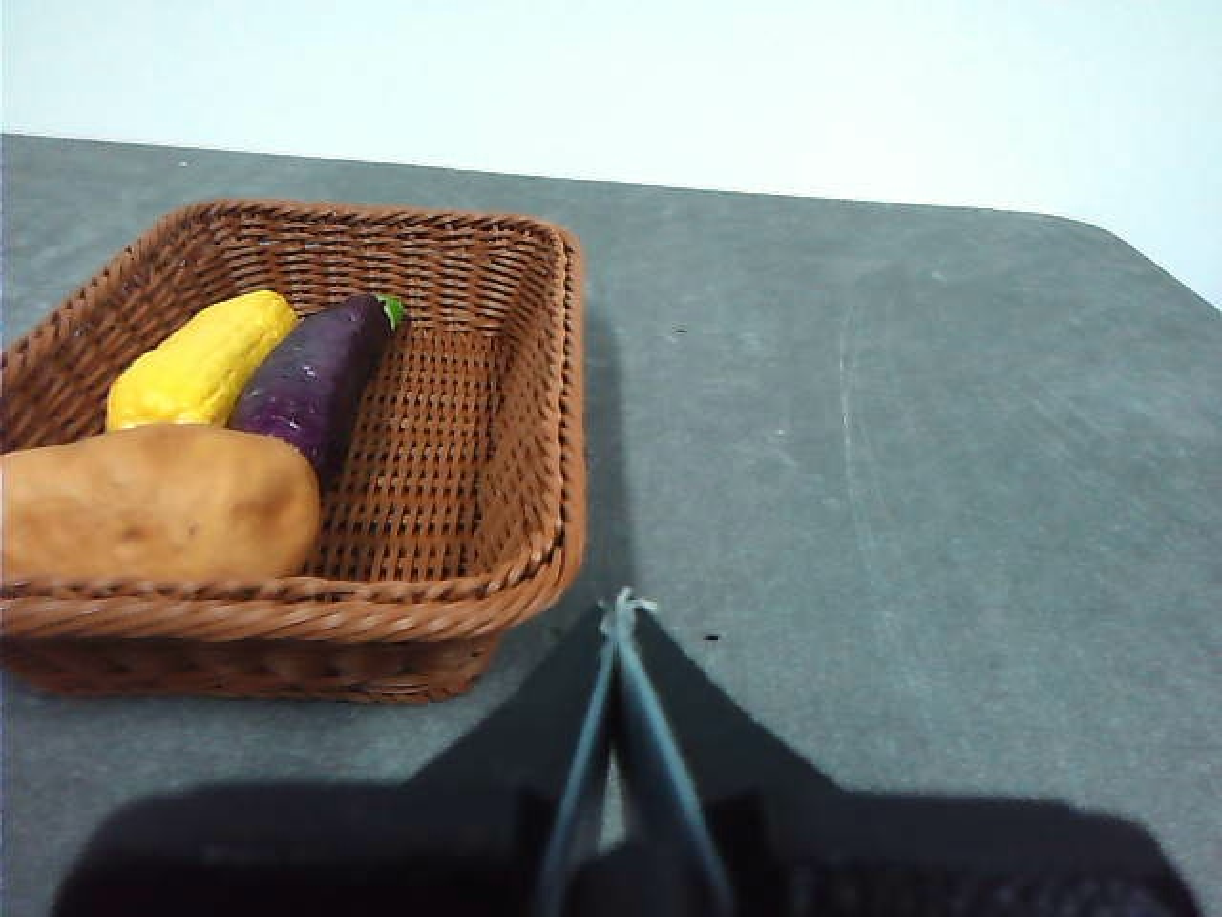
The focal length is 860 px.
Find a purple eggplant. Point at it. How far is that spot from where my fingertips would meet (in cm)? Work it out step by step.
Where the fingertips would meet: at (625, 622), depth ≈ 13.4 cm
Purple eggplant: at (316, 375), depth ≈ 30.8 cm
Forward = object depth - fingertip depth = 30.8 - 13.4 = 17.4 cm
Right of the fingertips ≈ -11.1 cm
Down from the fingertips ≈ -5.5 cm
Straight-line distance = √(forward² + right² + down²) = √(17.4² + (-11.1)² + (-5.5)²) = 21.4 cm
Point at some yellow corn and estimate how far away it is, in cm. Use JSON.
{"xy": [197, 362], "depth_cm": 30.3}
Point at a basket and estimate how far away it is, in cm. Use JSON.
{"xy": [487, 325], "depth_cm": 43.5}
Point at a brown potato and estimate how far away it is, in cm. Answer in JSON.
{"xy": [155, 505], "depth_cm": 21.9}
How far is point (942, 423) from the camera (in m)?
0.423
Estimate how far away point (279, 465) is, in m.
0.241
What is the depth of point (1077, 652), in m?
0.300
